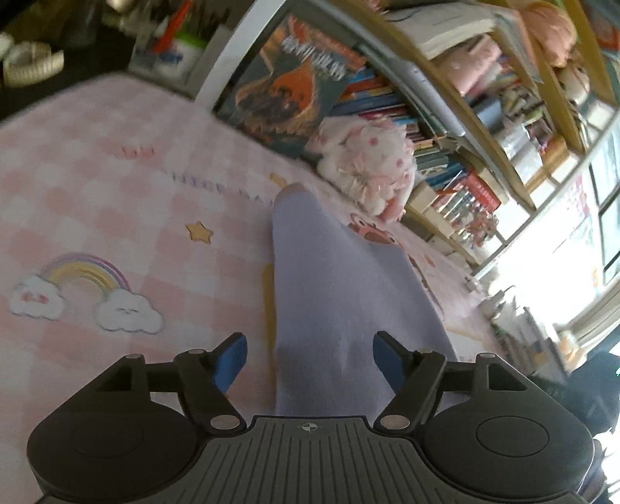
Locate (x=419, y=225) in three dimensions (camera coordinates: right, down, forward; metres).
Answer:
(0.290, -0.111, 0.732)

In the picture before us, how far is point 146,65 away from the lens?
40.3 centimetres

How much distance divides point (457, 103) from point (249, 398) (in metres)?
0.662

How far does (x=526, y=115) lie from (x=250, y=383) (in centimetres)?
78.0

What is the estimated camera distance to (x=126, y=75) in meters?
0.352

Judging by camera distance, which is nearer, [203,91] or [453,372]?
[453,372]

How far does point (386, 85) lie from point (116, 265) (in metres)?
0.620

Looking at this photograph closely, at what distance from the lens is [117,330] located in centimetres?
13.6

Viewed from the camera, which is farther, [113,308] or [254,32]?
[254,32]

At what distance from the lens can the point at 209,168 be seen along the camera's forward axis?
31.0cm

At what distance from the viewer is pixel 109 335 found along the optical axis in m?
0.131

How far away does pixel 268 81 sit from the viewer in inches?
16.22

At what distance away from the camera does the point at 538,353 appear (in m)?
0.488

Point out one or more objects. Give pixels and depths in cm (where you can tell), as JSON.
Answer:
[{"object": "upright book", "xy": [287, 85], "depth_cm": 41.8}, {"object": "pink patterned desk mat", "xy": [97, 186], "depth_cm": 18.6}, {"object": "folded lavender fleece garment", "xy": [340, 295]}, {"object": "pink-and-white plush bunny", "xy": [367, 163], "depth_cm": 49.8}]

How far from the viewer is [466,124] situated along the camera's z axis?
0.601m

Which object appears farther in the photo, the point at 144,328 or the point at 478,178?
the point at 478,178

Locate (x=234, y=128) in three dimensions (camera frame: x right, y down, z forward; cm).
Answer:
(-12.9, -23.6, 44.1)

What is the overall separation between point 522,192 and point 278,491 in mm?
961
